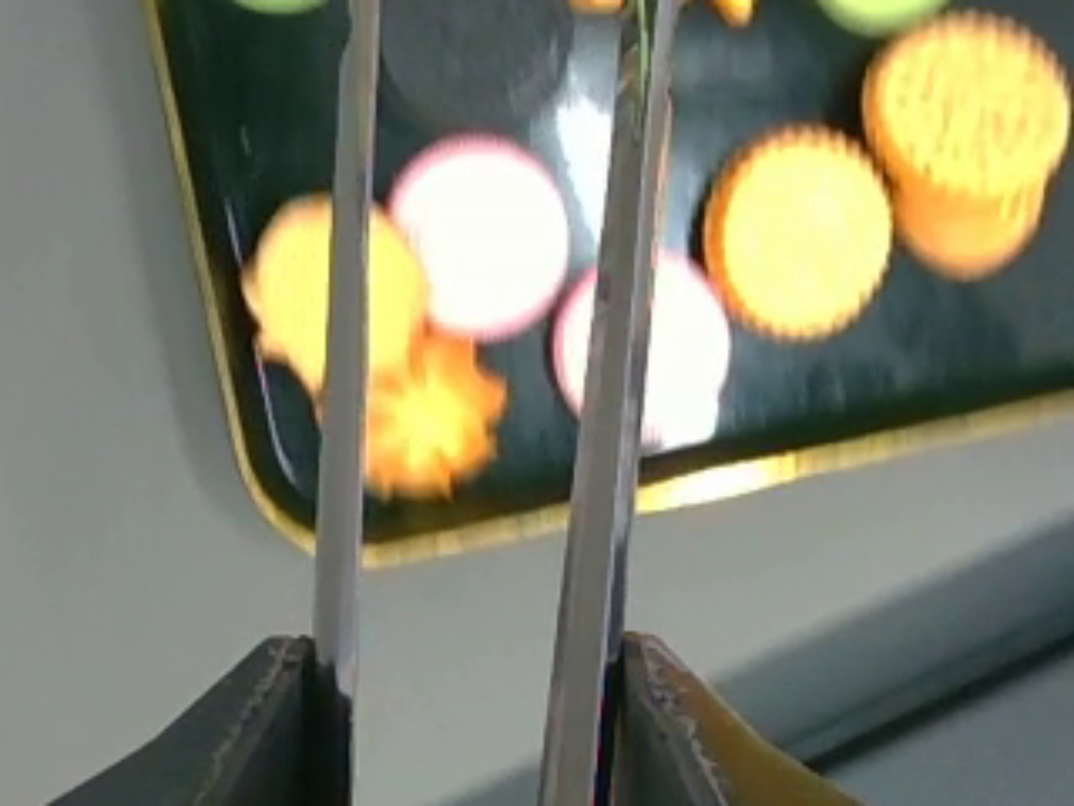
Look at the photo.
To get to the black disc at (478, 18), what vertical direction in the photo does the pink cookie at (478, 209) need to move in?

up

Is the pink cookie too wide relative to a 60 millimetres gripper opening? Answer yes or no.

no

